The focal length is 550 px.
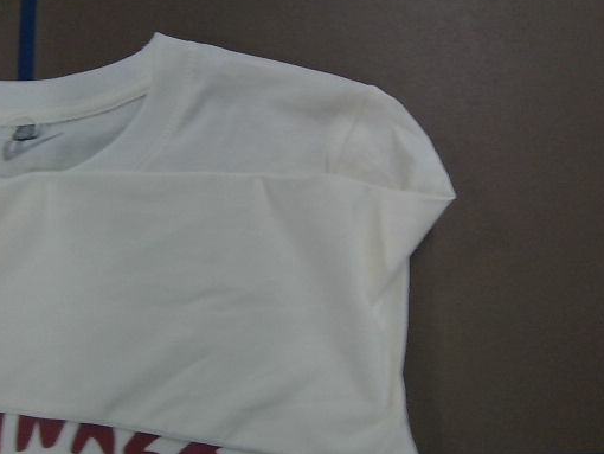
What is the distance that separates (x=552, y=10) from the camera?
0.32 meters

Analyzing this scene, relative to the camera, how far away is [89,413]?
30.8 cm

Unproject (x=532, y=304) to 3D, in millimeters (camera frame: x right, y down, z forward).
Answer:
(129, 43, 303)

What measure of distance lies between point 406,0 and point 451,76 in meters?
0.06

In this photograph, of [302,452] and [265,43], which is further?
[265,43]

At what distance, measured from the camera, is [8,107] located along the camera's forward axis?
0.34 m

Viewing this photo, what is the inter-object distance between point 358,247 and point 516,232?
0.299 ft

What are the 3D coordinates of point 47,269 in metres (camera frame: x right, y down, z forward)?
(-0.149, 0.025, 0.324)

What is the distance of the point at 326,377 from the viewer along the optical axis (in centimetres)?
30.4

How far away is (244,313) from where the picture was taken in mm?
312

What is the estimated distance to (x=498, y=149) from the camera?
0.32 metres

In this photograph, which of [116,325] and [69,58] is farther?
[69,58]

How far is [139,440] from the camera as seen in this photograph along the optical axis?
30.5 cm

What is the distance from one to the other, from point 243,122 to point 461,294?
0.531 ft

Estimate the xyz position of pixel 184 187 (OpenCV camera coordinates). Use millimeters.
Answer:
(-70, -23, 326)

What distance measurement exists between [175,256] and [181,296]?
0.02 meters

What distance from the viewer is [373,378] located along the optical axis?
30.2cm

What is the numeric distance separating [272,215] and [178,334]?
87 mm

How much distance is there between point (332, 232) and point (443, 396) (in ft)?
0.36

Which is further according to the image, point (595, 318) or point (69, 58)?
point (69, 58)

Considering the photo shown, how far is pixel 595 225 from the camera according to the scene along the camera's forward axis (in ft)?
1.00
